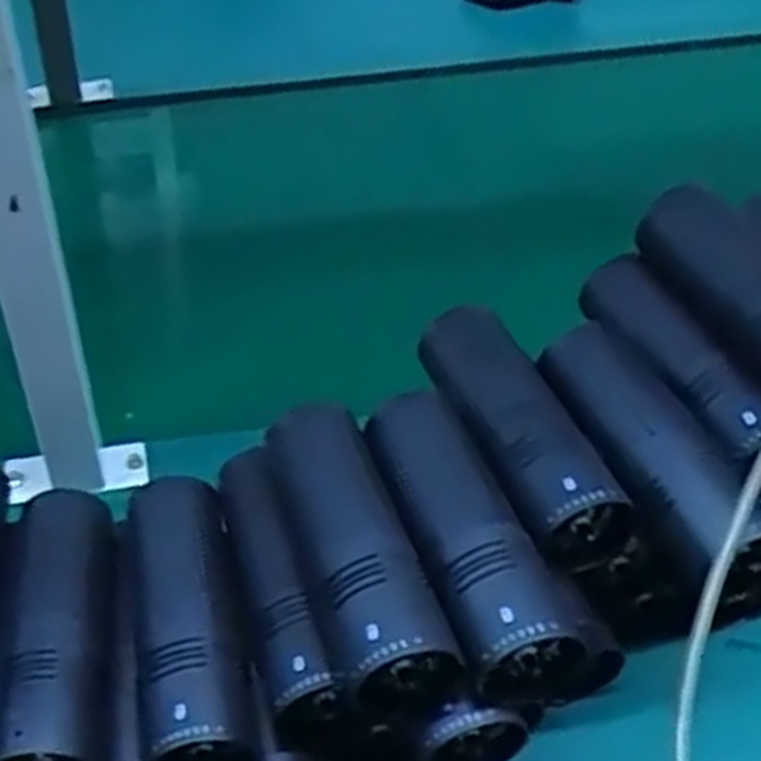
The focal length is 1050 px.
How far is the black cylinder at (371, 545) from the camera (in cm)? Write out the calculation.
Edge pixels: (286, 414), (420, 708)
Physical size: about 16.1 cm
Apparent size = sqrt((420 - 286)^2 + (708 - 414)^2) = 323 px
Distance = focal length * physical size / apparent size = 1050 * 16.1 / 323 = 52.3 cm
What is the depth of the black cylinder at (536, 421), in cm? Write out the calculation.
Edge pixels: (440, 315), (606, 552)
Physical size: about 15.9 cm
Apparent size = sqrt((606 - 440)^2 + (552 - 315)^2) = 289 px
Distance = focal length * physical size / apparent size = 1050 * 15.9 / 289 = 57.8 cm
